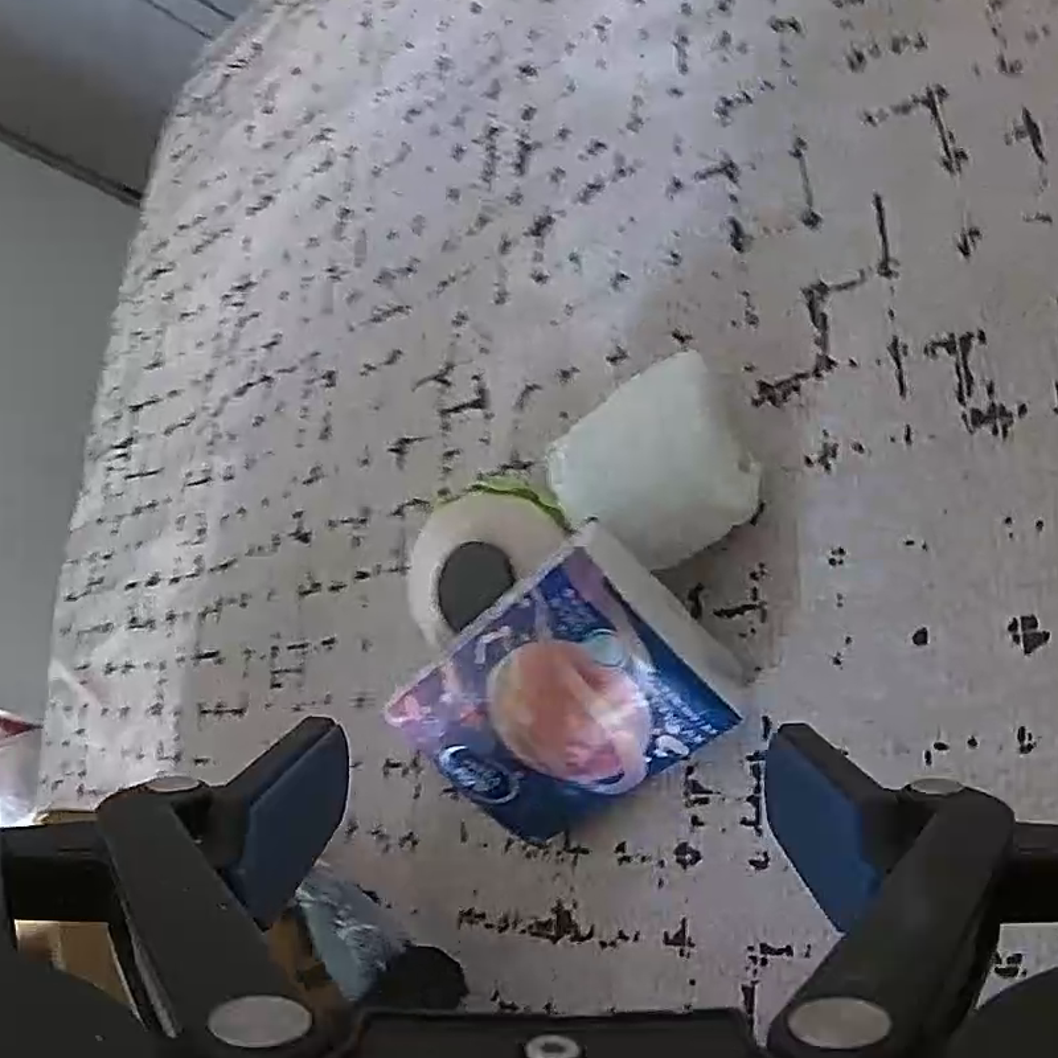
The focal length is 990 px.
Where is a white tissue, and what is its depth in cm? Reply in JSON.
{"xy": [659, 467], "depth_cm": 21.4}
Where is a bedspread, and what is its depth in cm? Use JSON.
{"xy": [1041, 49], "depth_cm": 19.5}
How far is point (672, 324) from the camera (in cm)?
25.3
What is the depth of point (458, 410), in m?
0.313
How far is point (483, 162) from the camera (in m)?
0.351
